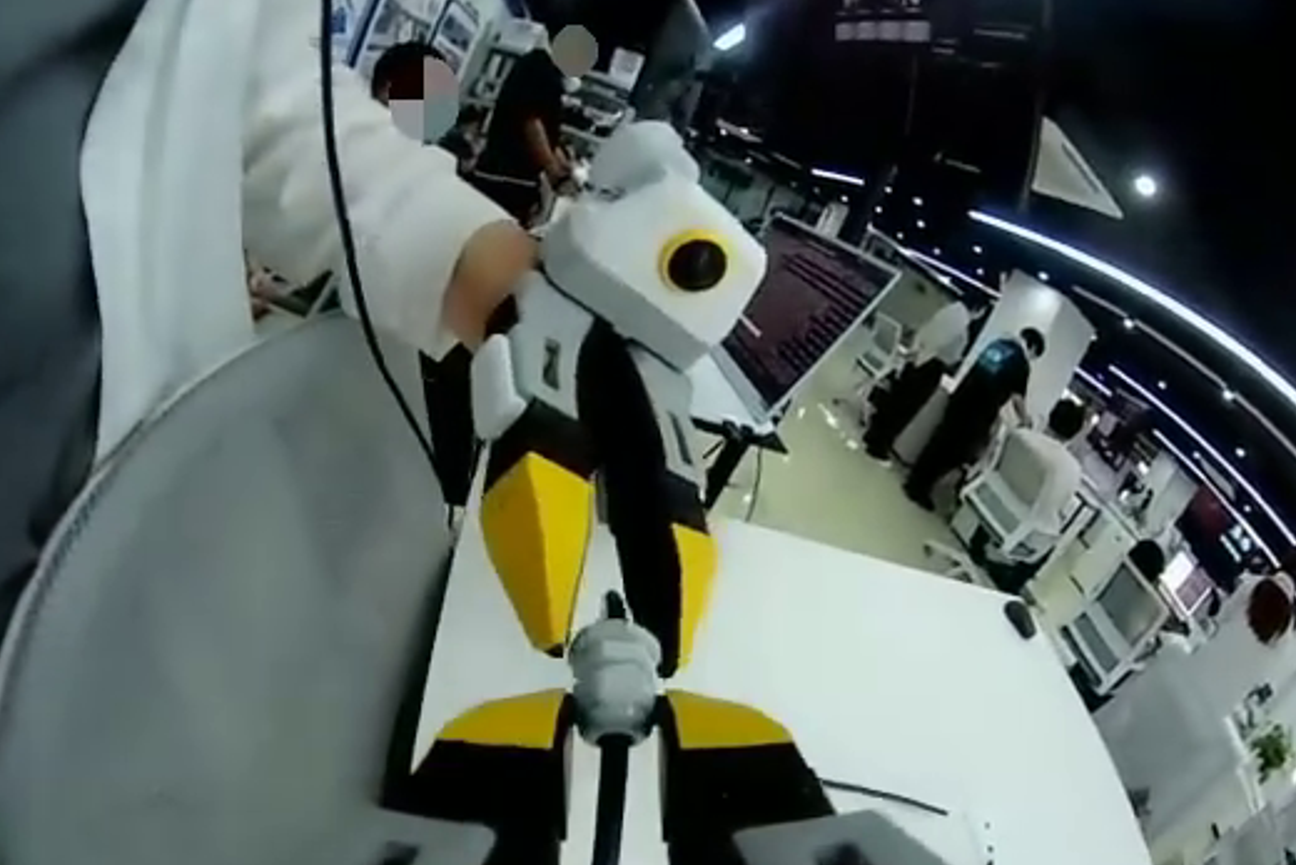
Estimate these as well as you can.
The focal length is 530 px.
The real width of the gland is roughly 2.1 cm.
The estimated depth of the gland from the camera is 11.9 cm.
